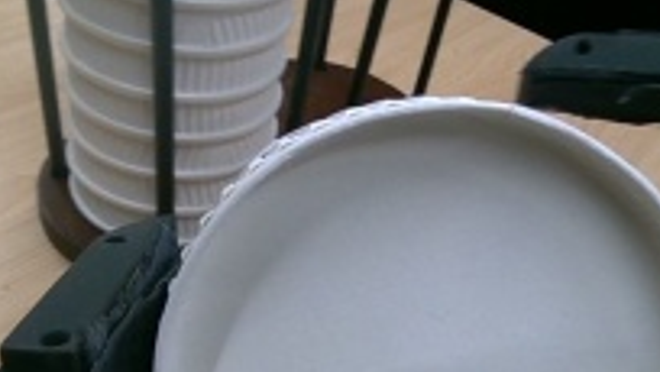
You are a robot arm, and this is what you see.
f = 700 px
> Now find how far the spot at pixel (273, 370) is from the spot at pixel (127, 95).
[A] 165 millimetres
[B] 259 millimetres
[C] 407 millimetres
[D] 105 millimetres
[A]
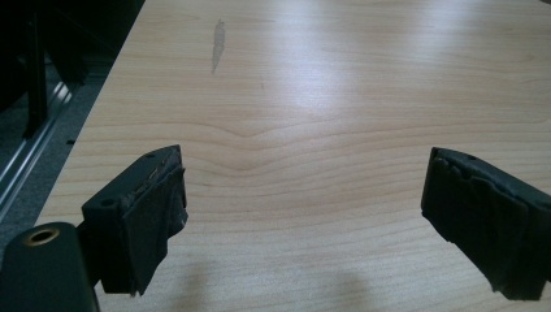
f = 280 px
> Now find how far the spot at pixel (311, 155) is from the spot at pixel (146, 16).
[A] 27 millimetres
[B] 54 millimetres
[C] 215 millimetres
[D] 108 millimetres
[C]
